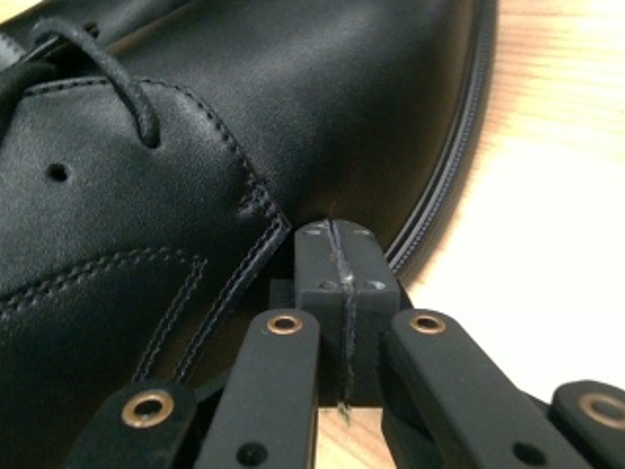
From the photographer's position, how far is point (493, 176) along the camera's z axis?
0.133 metres

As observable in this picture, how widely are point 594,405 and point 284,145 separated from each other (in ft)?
0.229

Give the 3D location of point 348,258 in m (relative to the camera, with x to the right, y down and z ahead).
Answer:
(0.007, 0.005, 0.088)

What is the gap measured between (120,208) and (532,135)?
0.395 feet

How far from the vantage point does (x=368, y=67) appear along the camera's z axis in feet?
0.325

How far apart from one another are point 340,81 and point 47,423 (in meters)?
0.093

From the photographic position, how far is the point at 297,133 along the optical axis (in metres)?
0.093

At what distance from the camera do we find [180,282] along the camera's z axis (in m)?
0.084

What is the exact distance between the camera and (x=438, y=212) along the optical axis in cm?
11.7

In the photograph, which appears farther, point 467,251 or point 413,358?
point 467,251

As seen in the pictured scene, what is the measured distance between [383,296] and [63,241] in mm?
59

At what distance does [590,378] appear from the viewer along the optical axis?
0.347 feet

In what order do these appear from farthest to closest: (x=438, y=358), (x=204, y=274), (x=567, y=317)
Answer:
1. (x=567, y=317)
2. (x=204, y=274)
3. (x=438, y=358)

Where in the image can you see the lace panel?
[30, 108]

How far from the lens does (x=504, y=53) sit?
14.7 centimetres

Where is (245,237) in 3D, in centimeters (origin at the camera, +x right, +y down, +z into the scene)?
(-1.4, 0.1, 9.0)

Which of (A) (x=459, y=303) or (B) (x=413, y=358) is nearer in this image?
(B) (x=413, y=358)

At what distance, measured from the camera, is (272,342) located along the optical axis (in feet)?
0.219
